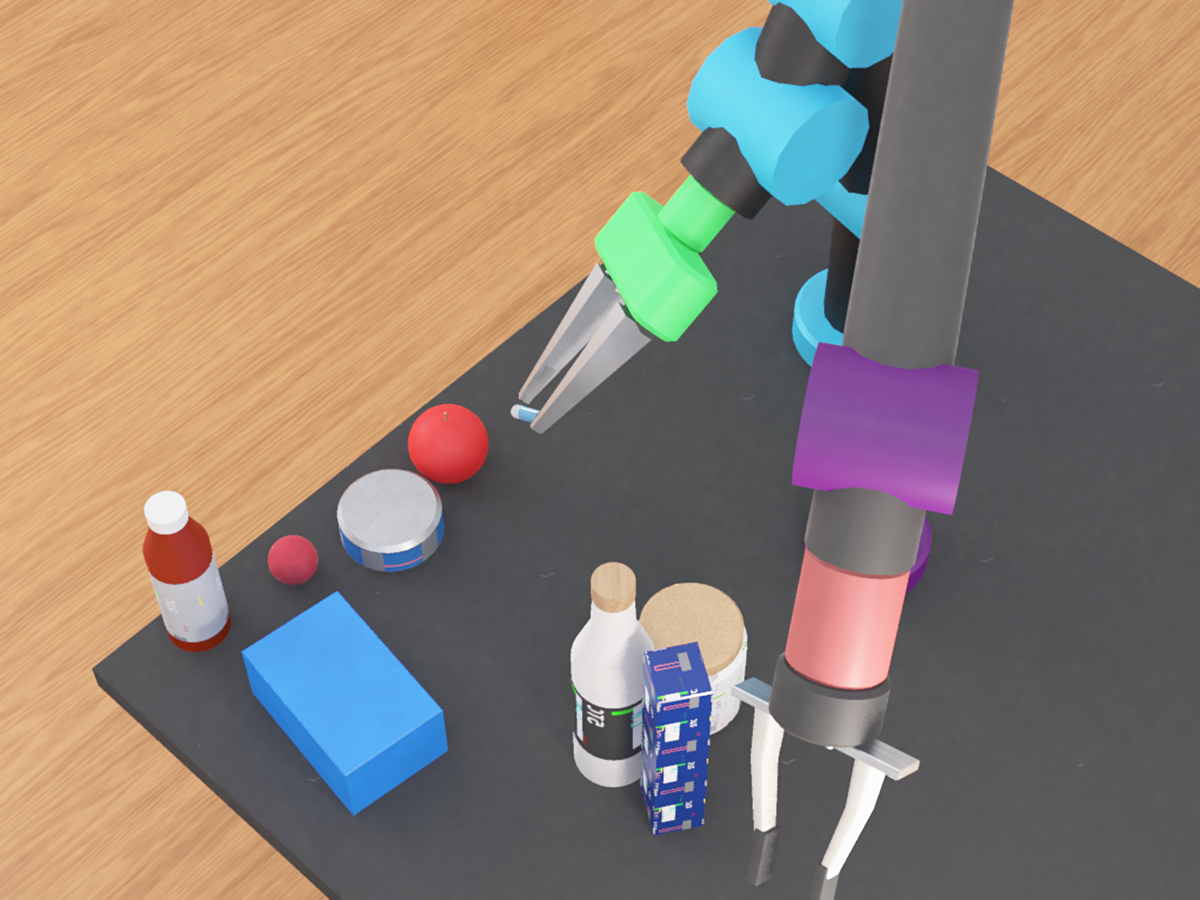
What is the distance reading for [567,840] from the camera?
1.502 metres

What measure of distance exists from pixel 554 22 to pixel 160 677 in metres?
1.714

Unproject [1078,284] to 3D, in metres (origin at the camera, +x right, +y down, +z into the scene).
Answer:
(0.435, -0.150, 1.843)

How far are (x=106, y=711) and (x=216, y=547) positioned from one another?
0.251 m

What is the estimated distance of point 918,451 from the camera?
1008mm

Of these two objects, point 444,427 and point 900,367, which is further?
point 444,427

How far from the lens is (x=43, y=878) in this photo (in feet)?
7.217

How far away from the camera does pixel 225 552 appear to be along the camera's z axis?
2465 millimetres

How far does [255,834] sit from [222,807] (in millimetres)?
52

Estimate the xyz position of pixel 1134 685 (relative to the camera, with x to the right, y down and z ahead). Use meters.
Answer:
(0.417, 0.184, 1.582)

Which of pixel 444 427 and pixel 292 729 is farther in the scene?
pixel 444 427

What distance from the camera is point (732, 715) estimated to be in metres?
1.553

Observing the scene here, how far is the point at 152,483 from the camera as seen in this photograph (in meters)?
2.531

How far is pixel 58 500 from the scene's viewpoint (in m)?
2.515

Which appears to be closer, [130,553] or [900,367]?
[900,367]

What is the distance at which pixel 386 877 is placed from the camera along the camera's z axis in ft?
4.869

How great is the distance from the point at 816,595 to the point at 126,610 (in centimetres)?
151.9
